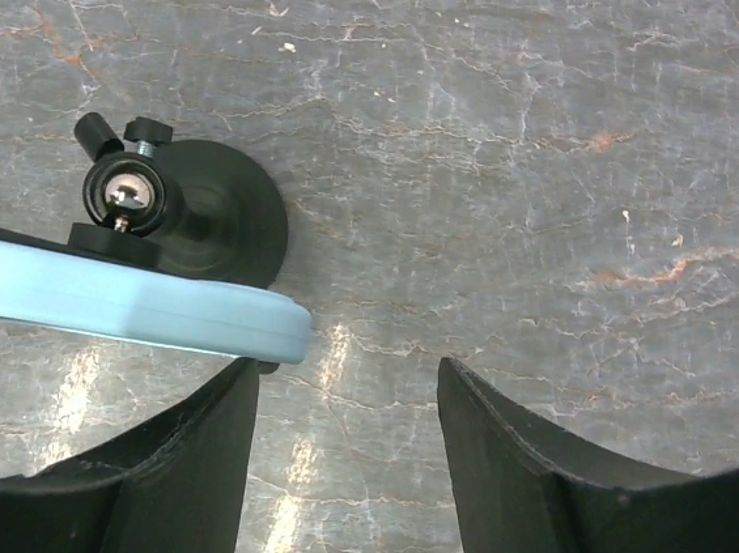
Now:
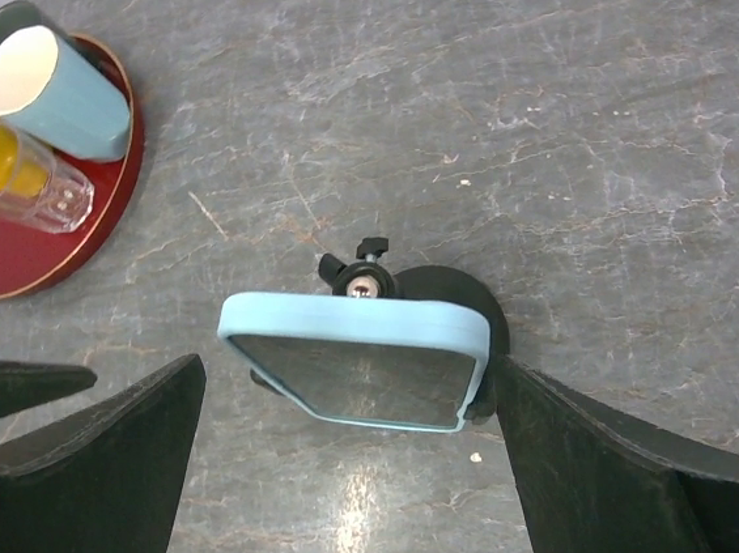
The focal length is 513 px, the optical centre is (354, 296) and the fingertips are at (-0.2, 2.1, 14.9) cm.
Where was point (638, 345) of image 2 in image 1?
[421, 265]
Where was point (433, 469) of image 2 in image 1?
[204, 363]
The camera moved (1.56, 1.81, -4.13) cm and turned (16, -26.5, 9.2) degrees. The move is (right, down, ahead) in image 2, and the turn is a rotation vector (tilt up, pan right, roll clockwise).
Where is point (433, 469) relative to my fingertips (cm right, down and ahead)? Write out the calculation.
Match in image 1: (204, 363)
Lens distortion: small
Corrected for the turn = (204, 363) rotated by (-16, 26.5, -9.2) degrees = (471, 523)
Shift in y = 523 - 469 = 54 px
Pixels from centre = 523 - 296 = 227 px
Depth = (focal length · move down - pixels from centre · move ahead) / shift = (513 · 1.81 - 227 · (-4.13)) / 54 = (928.53 - (-937.51)) / 54 = 1866.04 / 54 = 34.6 cm
Right of the camera = (x - centre x) · depth / focal length = (433 - 354) · 34.6 / 513 = 5.3 cm
Down from the camera = (y - centre y) · depth / focal length = (469 - 296) · 34.6 / 513 = 11.7 cm
From the fingertips = (right, down, depth) - fingertips = (5.3, 11.7, 34.6) - (-0.2, 2.1, 14.9) = (5.5, 9.6, 19.7) cm
Would the fingertips close on that exact spot? no
